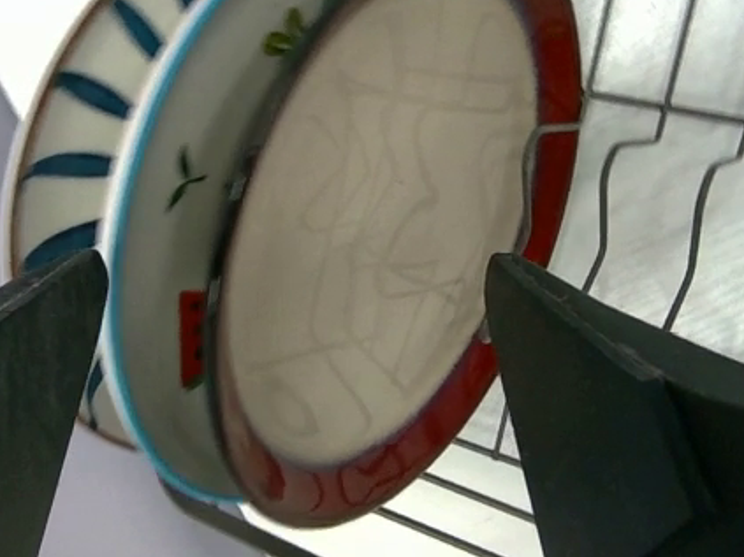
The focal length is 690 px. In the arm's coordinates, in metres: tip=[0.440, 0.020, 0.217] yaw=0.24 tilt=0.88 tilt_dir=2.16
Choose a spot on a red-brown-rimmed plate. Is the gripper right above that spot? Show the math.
Red-brown-rimmed plate: at (379, 232)
Spot straight below the gripper: (399, 223)
Error right in the picture ≈ -0.005 m
Error up in the picture ≈ -0.003 m
Picture right, in the arm's axes = (cos(yaw), sin(yaw)) = (cos(0.24), sin(0.24)) = (0.971, 0.238)
Picture up, in the arm's axes = (-sin(yaw), cos(yaw)) = (-0.238, 0.971)
Move = error right × picture right + error up × picture up = -0.005 × (0.971, 0.238) + (-0.003) × (-0.238, 0.971) = (-0.004, -0.004) m
Goal = tip + move = (0.440, 0.020) + (-0.004, -0.004) = (0.436, 0.016) m
Length of the move = √((-0.004)² + (-0.004)²) = 0.006 m
Lined up (within 0.02 m)? 0.006 < 0.02, so yes
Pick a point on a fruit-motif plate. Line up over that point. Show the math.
Fruit-motif plate: at (178, 232)
Spot straight below the gripper: (399, 223)
Error right in the picture ≈ -0.045 m
Error up in the picture ≈ 0.002 m
Picture right, in the arm's axes = (cos(yaw), sin(yaw)) = (cos(0.24), sin(0.24)) = (0.971, 0.238)
Picture up, in the arm's axes = (-sin(yaw), cos(yaw)) = (-0.238, 0.971)
Move = error right × picture right + error up × picture up = -0.045 × (0.971, 0.238) + 0.002 × (-0.238, 0.971) = (-0.044, -0.009) m
Goal = tip + move = (0.440, 0.020) + (-0.044, -0.009) = (0.396, 0.011) m
Length of the move = √((-0.044)² + (-0.009)²) = 0.045 m
Lined up before the move (within 0.02 m)? 0.045 ≥ 0.02, so no
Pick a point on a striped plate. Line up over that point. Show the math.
Striped plate: at (72, 134)
Spot straight below the gripper: (399, 223)
Error right in the picture ≈ -0.076 m
Error up in the picture ≈ 0.028 m
Picture right, in the arm's axes = (cos(yaw), sin(yaw)) = (cos(0.24), sin(0.24)) = (0.971, 0.238)
Picture up, in the arm's axes = (-sin(yaw), cos(yaw)) = (-0.238, 0.971)
Move = error right × picture right + error up × picture up = -0.076 × (0.971, 0.238) + 0.028 × (-0.238, 0.971) = (-0.080, 0.009) m
Goal = tip + move = (0.440, 0.020) + (-0.080, 0.009) = (0.360, 0.029) m
Length of the move = √((-0.080)² + 0.009²) = 0.081 m
Lined up before the move (within 0.02 m)? 0.081 ≥ 0.02, so no
